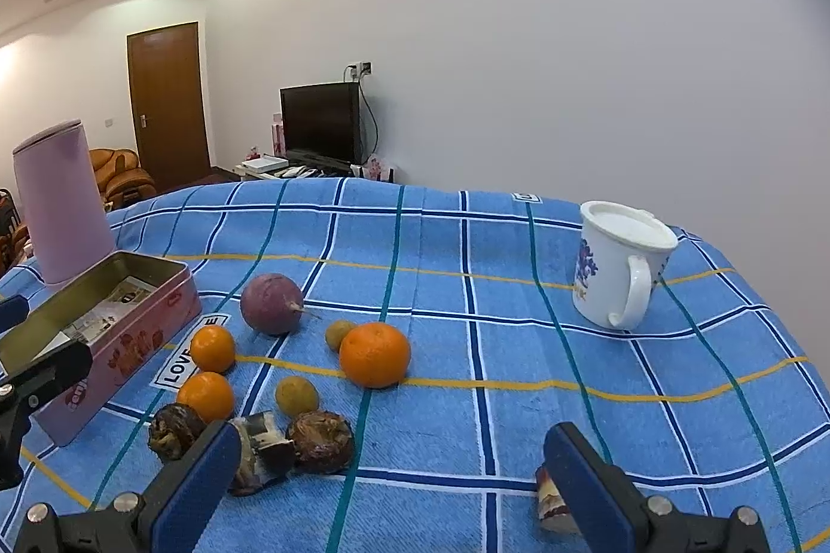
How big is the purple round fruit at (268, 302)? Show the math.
Actual span ≈ 5.1 cm
Opposite edges: (241, 293), (302, 313)
Apparent span = √((302 - 241)² + (313 - 293)²) = 64 px
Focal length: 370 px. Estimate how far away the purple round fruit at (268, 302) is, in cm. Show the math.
Distance from the camera = focal length × actual span / apparent span = 370 × 5.1 / 64 = 29.5 cm
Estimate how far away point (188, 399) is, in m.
0.198
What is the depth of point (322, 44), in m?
1.730
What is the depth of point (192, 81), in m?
3.198
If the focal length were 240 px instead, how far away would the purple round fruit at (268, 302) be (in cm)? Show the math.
Distance from the camera = focal length × actual span / apparent span = 240 × 5.1 / 64 = 19.1 cm
